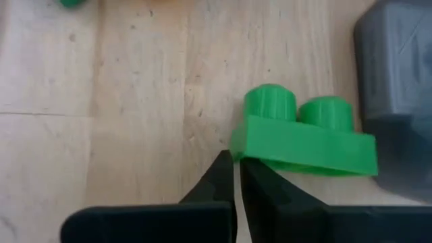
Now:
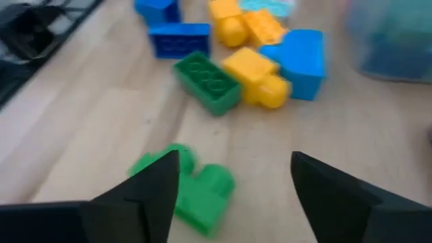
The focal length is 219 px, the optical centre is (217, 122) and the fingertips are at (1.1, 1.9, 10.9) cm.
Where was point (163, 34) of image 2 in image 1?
out of view
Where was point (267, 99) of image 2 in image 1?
out of view
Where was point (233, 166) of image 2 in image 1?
[104, 90]
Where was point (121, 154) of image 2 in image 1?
out of view
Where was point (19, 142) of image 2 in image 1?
out of view
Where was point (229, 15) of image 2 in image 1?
out of view
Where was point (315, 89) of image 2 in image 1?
out of view
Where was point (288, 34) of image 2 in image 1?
out of view
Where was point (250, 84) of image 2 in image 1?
out of view
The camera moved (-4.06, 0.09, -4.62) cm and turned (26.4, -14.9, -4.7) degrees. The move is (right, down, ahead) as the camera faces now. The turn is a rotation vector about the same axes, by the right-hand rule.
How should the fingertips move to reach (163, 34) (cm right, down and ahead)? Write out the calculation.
Match in image 1: out of view, so can't triangulate
Depth ≈ 21.8 cm
Right of the camera = (x − centre x) × depth ÷ focal length = (163 − 217) × 21.8 ÷ 219 = -5.4 cm
Down from the camera = (y − centre y) × depth ÷ focal length = (34 − 122) × 21.8 ÷ 219 = -8.8 cm
From the fingertips = (right, down, depth) − fingertips = (-5.4, -8.8, 21.8) − (1.1, 1.9, 10.9) = (-6.5, -10.7, 10.9) cm
Would the fingertips close on that exact spot? no
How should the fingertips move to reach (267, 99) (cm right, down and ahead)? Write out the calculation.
Match in image 1: out of view, so can't triangulate
Depth ≈ 18.2 cm
Right of the camera = (x − centre x) × depth ÷ focal length = (267 − 217) × 18.2 ÷ 219 = 4.2 cm
Down from the camera = (y − centre y) × depth ÷ focal length = (99 − 122) × 18.2 ÷ 219 = -1.9 cm
From the fingertips = (right, down, depth) − fingertips = (4.2, -1.9, 18.2) − (1.1, 1.9, 10.9) = (3.1, -3.8, 7.3) cm
Would the fingertips close on that exact spot? no
